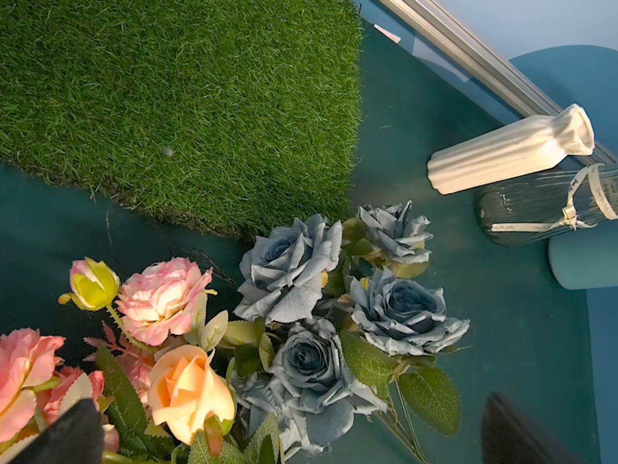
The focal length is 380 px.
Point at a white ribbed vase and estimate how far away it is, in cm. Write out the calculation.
Position in the image: (523, 148)
Edges: (503, 127), (517, 176)
Size in the image = √((517 − 503)² + (176 − 127)²) = 51 px
Real size ≈ 5.6 cm
Depth = focal length × real size / size in the image = 380 × 5.6 / 51 = 41.7 cm
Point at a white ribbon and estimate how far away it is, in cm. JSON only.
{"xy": [588, 174], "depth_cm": 46.5}
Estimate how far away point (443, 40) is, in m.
0.485
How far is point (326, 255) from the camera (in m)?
0.276
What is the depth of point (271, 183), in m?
0.373
